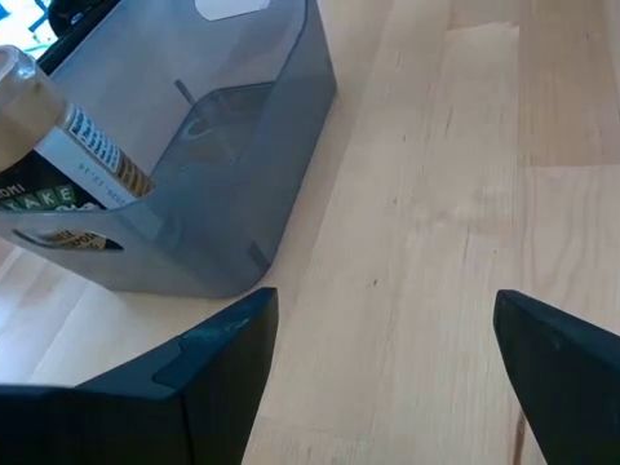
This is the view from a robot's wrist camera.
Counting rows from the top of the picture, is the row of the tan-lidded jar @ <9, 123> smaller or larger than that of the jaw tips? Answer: The row number is smaller for the tan-lidded jar @ <9, 123>.
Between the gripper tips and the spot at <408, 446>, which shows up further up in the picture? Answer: The gripper tips are further up in the picture.
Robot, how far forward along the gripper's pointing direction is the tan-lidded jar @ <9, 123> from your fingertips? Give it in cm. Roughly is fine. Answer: Still 6 cm.
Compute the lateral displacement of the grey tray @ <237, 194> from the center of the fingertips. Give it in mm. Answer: From here, 53 mm to the left.
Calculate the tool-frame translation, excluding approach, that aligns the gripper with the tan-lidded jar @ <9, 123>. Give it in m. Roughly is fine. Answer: Shift 0.13 m to the left and 0.04 m up.
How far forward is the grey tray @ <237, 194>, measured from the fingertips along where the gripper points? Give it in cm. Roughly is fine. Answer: About 8 cm along the axis.
